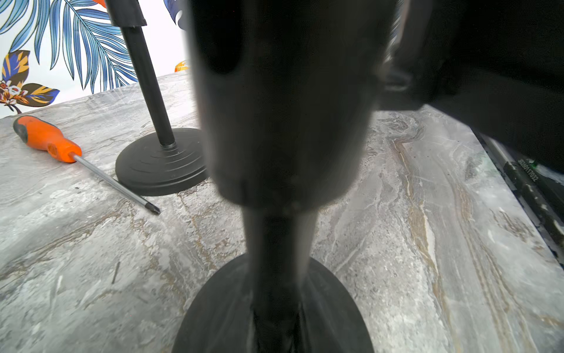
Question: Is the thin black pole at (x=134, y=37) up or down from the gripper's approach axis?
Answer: It's up.

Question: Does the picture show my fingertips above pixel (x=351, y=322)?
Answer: Yes.

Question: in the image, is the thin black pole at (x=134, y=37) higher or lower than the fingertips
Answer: The thin black pole at (x=134, y=37) is higher in the image.

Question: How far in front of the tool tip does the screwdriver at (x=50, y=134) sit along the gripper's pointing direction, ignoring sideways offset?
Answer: 16.2 cm.

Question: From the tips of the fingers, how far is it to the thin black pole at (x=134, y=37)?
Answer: I estimate 20.4 cm.

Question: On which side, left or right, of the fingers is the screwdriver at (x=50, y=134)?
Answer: My answer: left.

